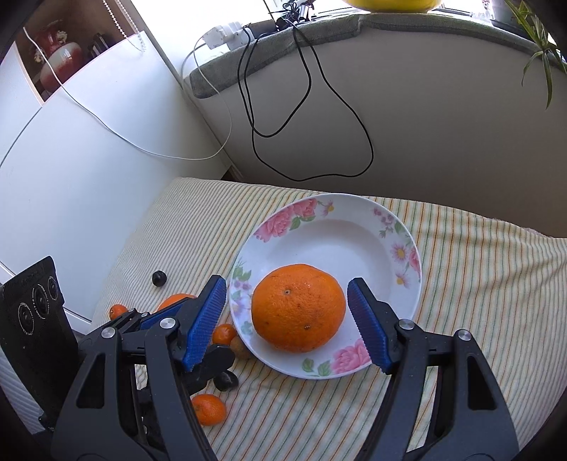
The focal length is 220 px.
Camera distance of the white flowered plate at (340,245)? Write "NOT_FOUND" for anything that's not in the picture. 21.6 centimetres
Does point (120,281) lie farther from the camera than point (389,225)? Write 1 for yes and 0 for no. 1
